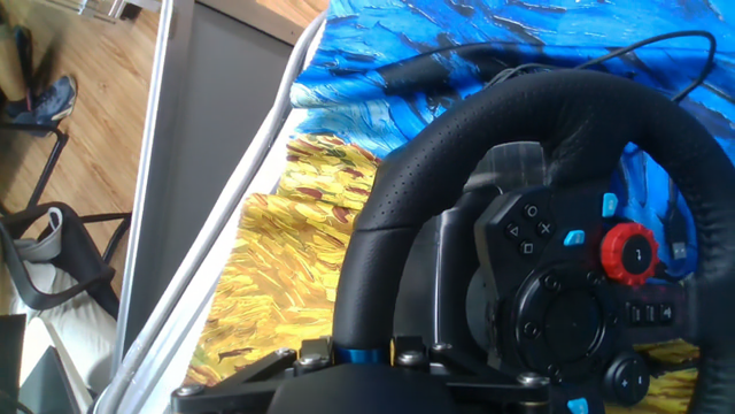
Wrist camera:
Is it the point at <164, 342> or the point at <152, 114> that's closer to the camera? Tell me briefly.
It's the point at <164, 342>.

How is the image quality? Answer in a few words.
Slightly soft, with bright daylight

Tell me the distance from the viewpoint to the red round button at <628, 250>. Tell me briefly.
The camera is 24.1 centimetres from the red round button at <628, 250>.

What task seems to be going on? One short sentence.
The gripper seems to be grasping or about to turn a gaming steering wheel.

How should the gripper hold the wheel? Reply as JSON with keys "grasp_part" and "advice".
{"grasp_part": "rim", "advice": "Grip the padded rim firmly and move it along its turning arc, keeping clear of the buttons."}

